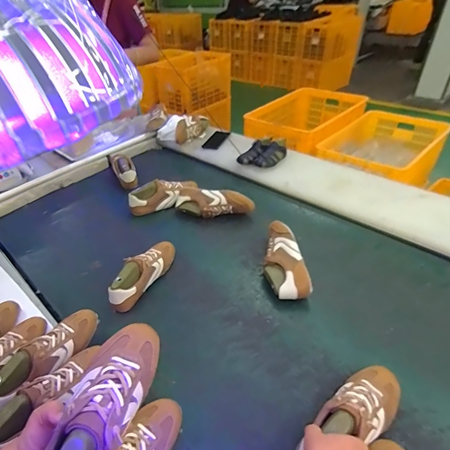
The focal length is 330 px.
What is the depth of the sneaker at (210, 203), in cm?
112.3
